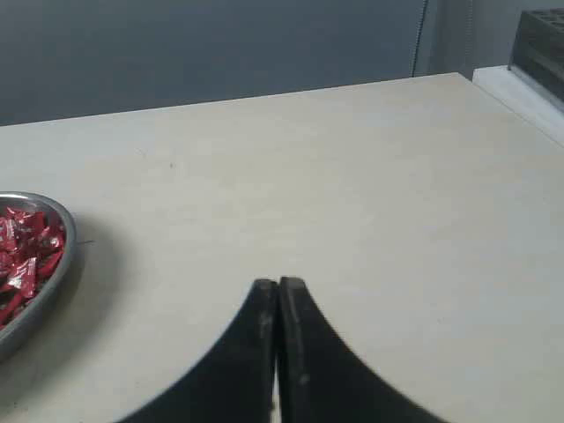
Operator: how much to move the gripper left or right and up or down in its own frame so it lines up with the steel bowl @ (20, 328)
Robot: Left 17.4 cm / down 11.8 cm
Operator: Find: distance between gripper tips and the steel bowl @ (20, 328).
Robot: Approximately 25.6 cm
